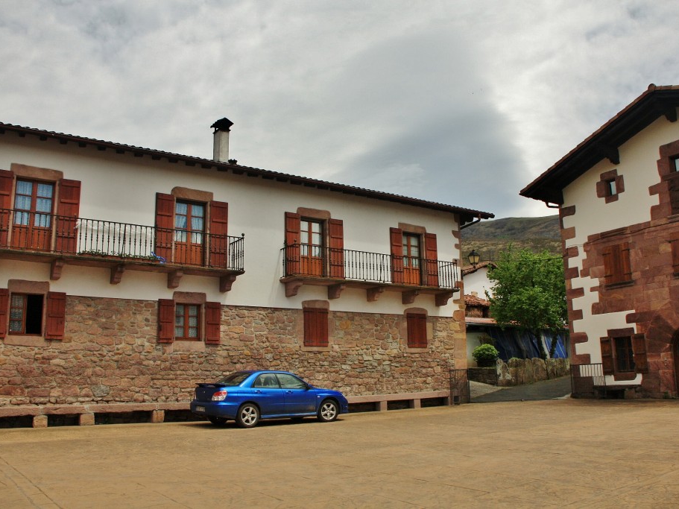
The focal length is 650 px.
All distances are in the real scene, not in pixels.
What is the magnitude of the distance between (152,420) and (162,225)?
507cm

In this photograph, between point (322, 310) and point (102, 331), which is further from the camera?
point (322, 310)

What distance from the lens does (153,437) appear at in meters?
12.9

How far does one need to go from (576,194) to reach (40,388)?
57.8 ft

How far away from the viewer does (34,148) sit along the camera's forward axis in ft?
52.8

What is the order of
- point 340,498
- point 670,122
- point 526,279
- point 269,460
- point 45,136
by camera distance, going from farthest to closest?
point 526,279
point 670,122
point 45,136
point 269,460
point 340,498

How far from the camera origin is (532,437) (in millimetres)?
11410

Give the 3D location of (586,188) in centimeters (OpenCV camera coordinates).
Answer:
(848, -227, 2202)

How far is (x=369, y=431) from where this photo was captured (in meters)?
13.5

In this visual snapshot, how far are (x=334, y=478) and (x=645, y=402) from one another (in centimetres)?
1386

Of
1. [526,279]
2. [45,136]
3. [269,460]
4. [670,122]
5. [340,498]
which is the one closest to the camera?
[340,498]

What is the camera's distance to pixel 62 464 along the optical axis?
9.26m

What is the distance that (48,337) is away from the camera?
15471 mm

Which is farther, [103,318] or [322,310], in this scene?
[322,310]

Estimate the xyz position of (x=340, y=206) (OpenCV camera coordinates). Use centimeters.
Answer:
(5, -154, 2093)

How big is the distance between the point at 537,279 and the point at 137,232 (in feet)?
78.1

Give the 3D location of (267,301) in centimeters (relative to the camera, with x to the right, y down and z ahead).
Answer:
(-208, 137, 1890)

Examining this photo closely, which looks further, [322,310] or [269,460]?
[322,310]

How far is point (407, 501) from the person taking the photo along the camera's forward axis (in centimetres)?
646

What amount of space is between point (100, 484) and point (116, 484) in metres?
0.18

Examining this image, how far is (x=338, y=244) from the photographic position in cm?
2051

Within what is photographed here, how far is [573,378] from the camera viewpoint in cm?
2152

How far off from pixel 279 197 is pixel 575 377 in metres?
11.5
